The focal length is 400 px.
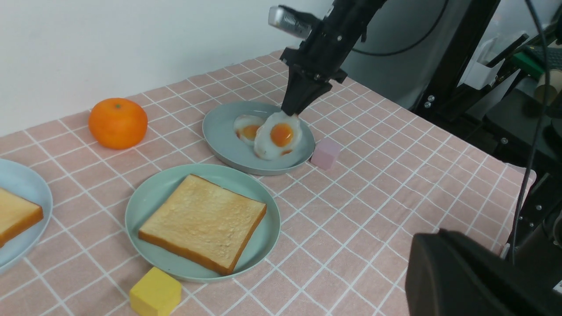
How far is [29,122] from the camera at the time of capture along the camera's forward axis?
0.579 meters

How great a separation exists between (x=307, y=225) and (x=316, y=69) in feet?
0.719

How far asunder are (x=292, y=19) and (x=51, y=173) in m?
0.381

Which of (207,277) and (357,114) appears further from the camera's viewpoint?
(357,114)

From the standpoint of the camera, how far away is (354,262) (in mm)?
518

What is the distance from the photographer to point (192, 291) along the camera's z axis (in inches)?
17.28

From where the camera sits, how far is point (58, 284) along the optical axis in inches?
16.50

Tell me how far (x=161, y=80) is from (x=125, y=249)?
1.184ft

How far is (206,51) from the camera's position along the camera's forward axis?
763 mm

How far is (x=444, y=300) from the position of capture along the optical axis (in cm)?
8.6

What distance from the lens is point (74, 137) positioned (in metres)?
0.587

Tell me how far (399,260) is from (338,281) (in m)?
0.102

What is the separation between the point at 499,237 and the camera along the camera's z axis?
62.3 cm

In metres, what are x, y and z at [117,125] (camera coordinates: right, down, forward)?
(-0.227, -0.051, 0.542)

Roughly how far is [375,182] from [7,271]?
0.513 m

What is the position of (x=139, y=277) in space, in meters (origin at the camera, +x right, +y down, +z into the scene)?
(-0.159, 0.126, 0.438)

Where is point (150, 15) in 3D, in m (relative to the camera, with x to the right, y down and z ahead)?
(-0.208, -0.230, 0.620)

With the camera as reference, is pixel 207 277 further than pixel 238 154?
No

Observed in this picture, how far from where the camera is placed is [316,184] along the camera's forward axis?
62.6 centimetres

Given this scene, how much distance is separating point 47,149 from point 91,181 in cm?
8.7
